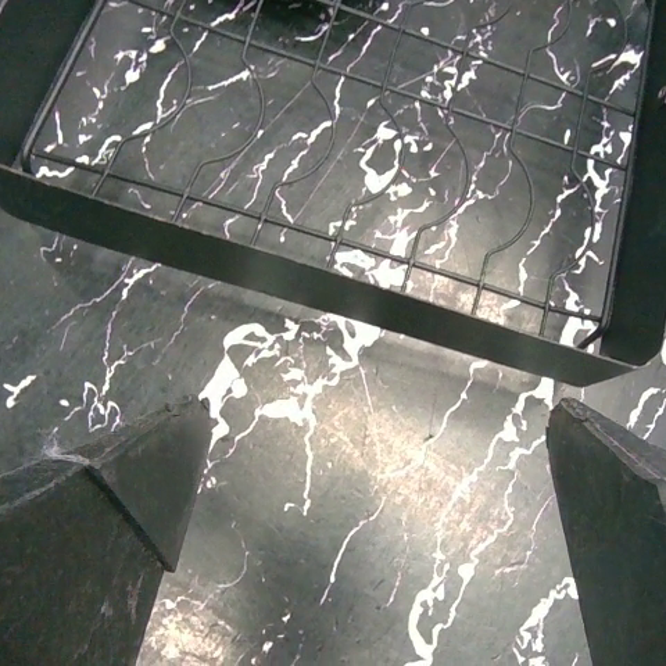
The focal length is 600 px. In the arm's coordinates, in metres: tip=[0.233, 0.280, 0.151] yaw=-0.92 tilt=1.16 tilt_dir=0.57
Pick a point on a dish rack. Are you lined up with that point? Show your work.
Dish rack: at (398, 160)
Going straight down, the gripper lands at: (332, 459)
Gap right in the picture ≈ 0.031 m
Gap up in the picture ≈ 0.158 m
Picture right, in the arm's axes = (cos(yaw), sin(yaw)) = (cos(-0.92), sin(-0.92)) = (0.606, -0.796)
Picture up, in the arm's axes = (-sin(yaw), cos(yaw)) = (0.796, 0.606)
Move = gap right * picture right + gap up * picture up = 0.031 * (0.606, -0.796) + 0.158 * (0.796, 0.606) = (0.145, 0.071) m
New position = tip + move = (0.233, 0.280) + (0.145, 0.071) = (0.378, 0.351) m
Distance to move = sqrt(0.145^2 + 0.071^2) = 0.161 m
Lined up (within 0.02 m)? 0.161 >= 0.02, so no
